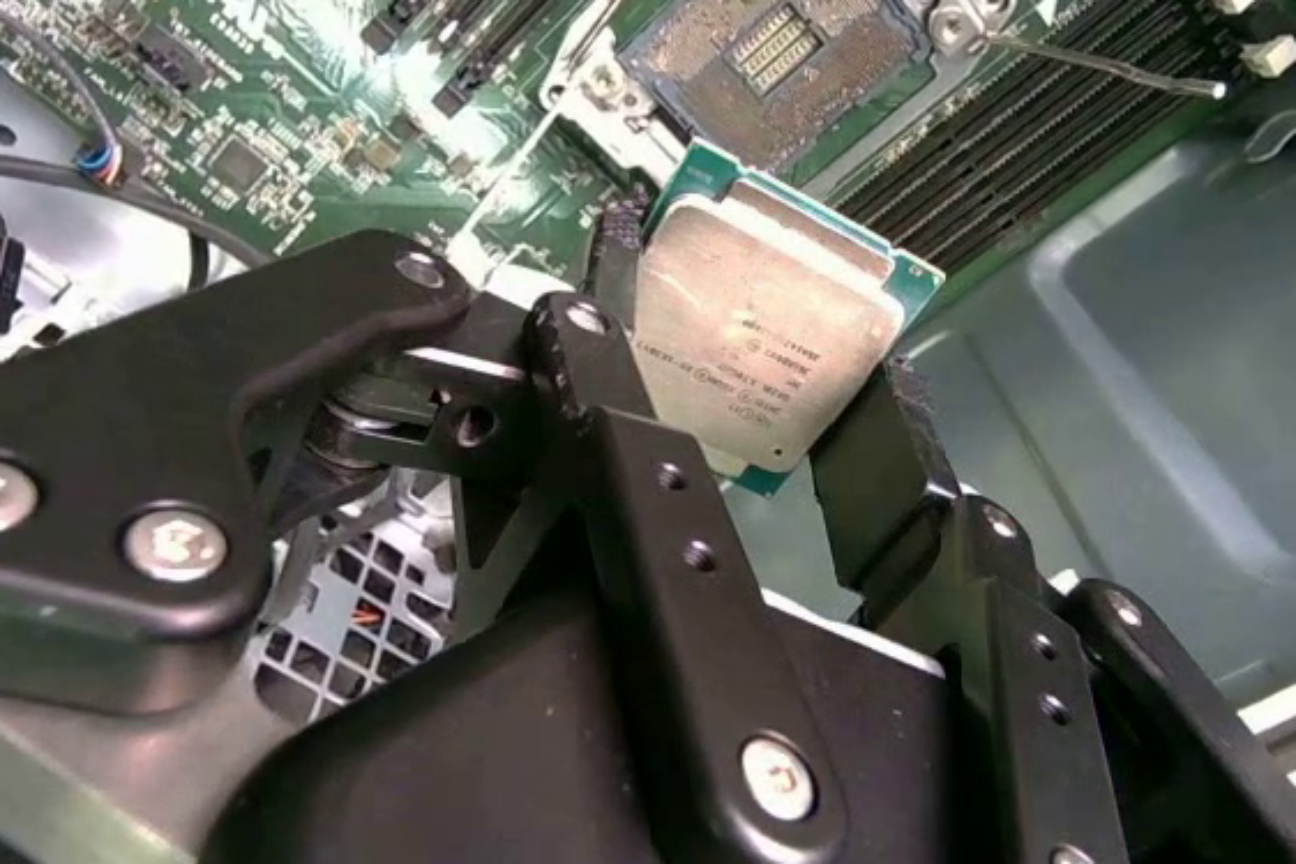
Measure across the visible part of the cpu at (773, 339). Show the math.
Actual size ≈ 4.2 cm
Opposite edges: (639, 263), (859, 389)
Size in the image = √((859 - 639)² + (389 - 263)²) = 254 px
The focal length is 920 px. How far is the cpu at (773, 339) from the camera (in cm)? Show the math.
Depth = focal length · actual size / size in the image = 920 · 4.2 / 254 = 15.2 cm
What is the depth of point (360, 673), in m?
0.277
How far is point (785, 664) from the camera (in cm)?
7.3
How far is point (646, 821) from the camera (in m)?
0.063
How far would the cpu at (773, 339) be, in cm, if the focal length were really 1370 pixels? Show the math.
Depth = focal length · actual size / size in the image = 1370 · 4.2 / 254 = 22.7 cm
